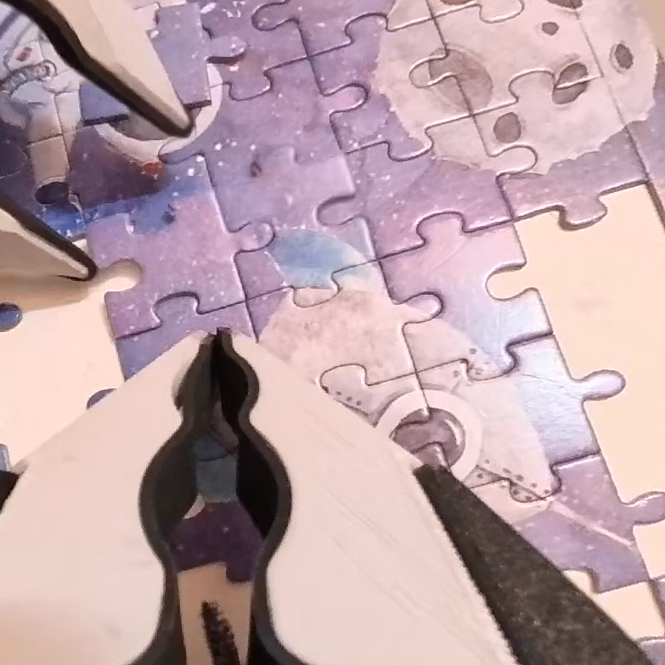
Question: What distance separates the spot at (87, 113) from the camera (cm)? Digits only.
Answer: 16.9

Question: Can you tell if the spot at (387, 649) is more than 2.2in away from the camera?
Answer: Yep

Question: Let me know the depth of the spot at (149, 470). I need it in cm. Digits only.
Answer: 9.0

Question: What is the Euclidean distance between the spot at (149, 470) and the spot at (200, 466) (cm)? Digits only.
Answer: 5.7

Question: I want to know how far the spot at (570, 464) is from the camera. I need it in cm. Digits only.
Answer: 15.3

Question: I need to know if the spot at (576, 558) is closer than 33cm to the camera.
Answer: Yep

